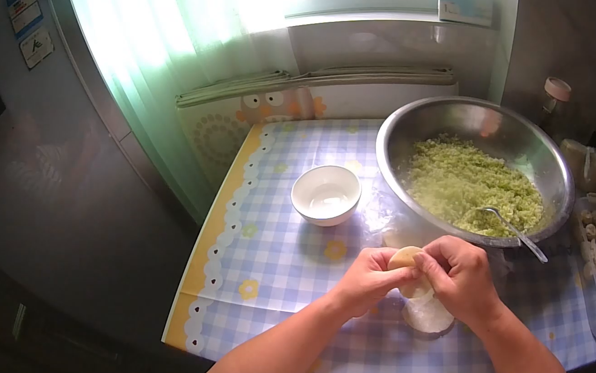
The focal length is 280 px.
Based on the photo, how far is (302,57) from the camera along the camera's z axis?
0.671 m

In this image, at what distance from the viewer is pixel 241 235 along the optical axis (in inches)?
19.29

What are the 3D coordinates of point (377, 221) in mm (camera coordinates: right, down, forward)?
(122, 54, 418)

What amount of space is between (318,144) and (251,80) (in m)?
0.260

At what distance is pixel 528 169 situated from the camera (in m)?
0.413

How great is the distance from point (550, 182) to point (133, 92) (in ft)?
3.794

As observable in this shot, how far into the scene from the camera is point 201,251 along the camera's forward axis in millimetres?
481

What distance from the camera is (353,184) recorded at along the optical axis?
0.463m

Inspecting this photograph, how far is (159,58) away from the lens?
2.331 feet

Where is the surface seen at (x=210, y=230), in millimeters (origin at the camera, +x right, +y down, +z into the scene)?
(-170, 82, 512)

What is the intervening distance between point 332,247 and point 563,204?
0.389 m

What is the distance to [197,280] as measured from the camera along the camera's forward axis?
442 millimetres

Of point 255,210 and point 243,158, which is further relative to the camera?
point 243,158

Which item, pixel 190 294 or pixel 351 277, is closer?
pixel 351 277

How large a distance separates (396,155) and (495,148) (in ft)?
0.761

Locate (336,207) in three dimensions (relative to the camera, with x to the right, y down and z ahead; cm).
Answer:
(6.2, 3.4, 44.8)

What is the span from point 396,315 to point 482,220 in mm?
220

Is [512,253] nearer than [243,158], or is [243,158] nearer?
[512,253]

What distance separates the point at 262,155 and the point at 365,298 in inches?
16.64

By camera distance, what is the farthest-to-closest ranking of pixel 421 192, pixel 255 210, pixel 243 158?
1. pixel 243 158
2. pixel 255 210
3. pixel 421 192

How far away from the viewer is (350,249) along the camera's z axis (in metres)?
0.425

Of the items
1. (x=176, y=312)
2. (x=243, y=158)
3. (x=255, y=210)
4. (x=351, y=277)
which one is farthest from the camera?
(x=243, y=158)

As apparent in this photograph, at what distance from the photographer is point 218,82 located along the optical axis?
737 millimetres
